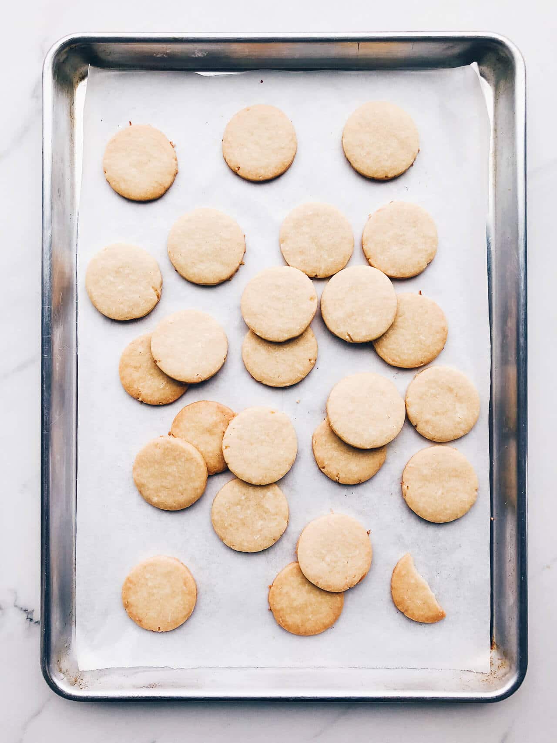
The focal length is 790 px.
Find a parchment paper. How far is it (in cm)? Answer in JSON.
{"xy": [307, 491], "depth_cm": 55.1}
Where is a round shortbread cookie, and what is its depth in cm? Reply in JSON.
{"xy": [365, 410], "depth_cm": 53.3}
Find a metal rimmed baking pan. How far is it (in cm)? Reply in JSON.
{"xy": [505, 359], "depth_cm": 54.8}
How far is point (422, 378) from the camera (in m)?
0.546
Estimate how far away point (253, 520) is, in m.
0.539
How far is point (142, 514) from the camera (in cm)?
54.9
